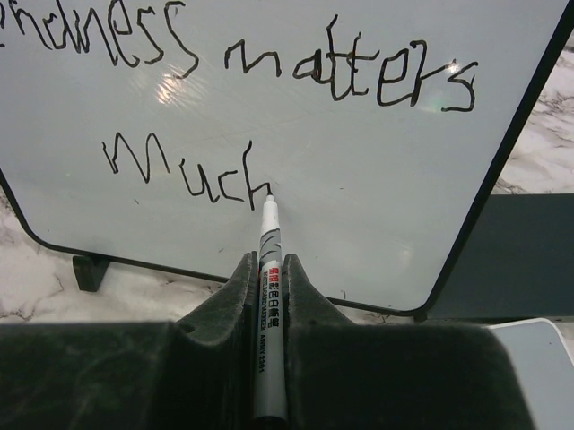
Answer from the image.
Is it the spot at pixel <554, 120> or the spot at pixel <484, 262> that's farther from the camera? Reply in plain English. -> The spot at pixel <554, 120> is deeper.
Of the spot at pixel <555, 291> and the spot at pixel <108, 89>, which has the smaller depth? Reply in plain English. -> That would be the spot at pixel <108, 89>.
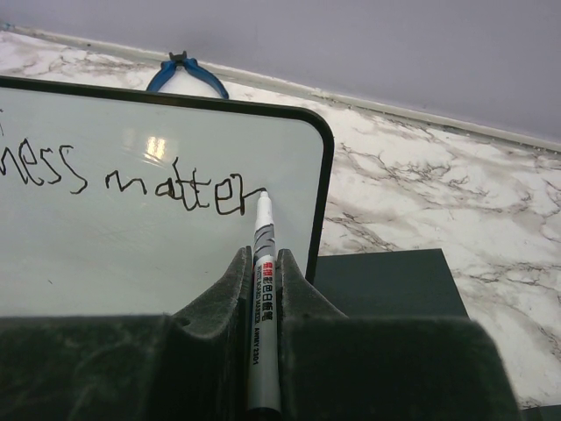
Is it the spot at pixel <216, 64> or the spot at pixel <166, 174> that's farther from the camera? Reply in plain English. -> The spot at pixel <216, 64> is deeper.
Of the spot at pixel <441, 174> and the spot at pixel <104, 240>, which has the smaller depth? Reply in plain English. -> That would be the spot at pixel <104, 240>.
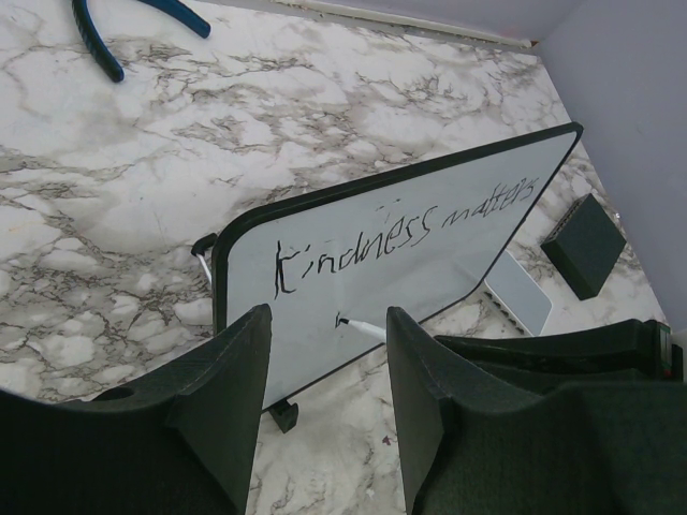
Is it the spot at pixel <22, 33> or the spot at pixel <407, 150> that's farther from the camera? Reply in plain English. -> The spot at pixel <407, 150> is deeper.
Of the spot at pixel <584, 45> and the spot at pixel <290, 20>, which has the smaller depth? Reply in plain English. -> That would be the spot at pixel <290, 20>.
